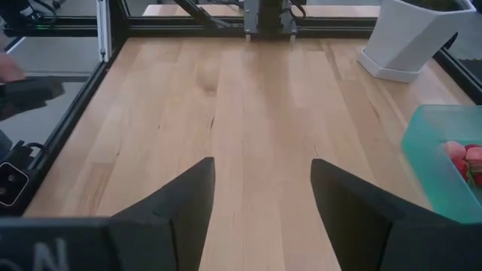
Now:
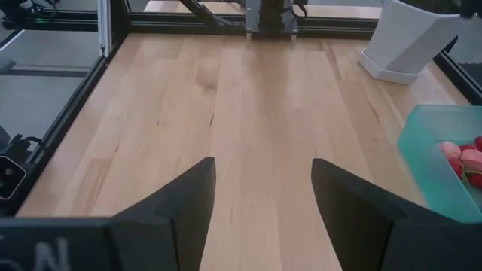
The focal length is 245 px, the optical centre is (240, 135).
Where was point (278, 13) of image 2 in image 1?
[276, 14]
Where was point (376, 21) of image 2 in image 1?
[375, 19]
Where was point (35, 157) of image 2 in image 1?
[38, 163]
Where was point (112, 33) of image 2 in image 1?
[112, 38]
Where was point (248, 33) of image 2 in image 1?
[247, 35]
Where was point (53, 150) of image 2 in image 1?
[56, 156]
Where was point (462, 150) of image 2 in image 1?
[467, 149]
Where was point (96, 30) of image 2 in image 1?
[95, 35]
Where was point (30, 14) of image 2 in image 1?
[30, 21]
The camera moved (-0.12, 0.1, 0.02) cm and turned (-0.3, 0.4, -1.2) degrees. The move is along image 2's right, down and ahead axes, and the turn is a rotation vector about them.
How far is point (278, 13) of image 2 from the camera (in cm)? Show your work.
Match in image 1: (276, 14)
Lens distortion: small
Corrected for the turn = (276, 14) rotated by (0.3, -0.4, 1.2) degrees = (277, 13)
Parallax in x = 277 - 278 = -1 px, too small to triangulate
Depth: about 56.1 cm
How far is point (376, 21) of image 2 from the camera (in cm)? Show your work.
Match in image 1: (375, 19)
Lens distortion: small
Corrected for the turn = (375, 19) rotated by (0.3, -0.4, 1.2) degrees = (376, 21)
Parallax in x = 376 - 376 = 0 px, too small to triangulate
Depth: about 62.1 cm
